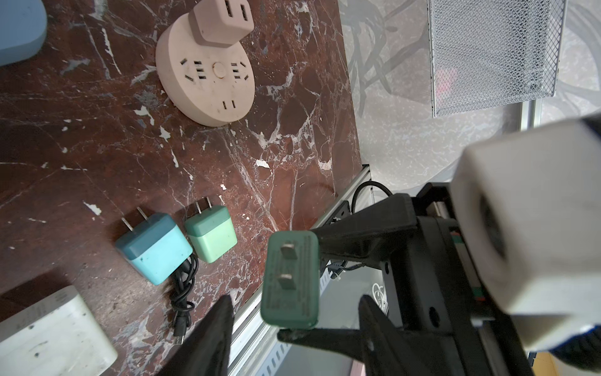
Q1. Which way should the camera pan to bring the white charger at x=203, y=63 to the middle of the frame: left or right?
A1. left

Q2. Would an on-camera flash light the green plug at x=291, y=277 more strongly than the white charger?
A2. yes

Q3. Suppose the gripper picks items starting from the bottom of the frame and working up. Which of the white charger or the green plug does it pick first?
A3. the green plug

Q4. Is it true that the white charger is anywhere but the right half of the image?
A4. yes

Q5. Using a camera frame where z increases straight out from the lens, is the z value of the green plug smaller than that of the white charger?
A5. yes

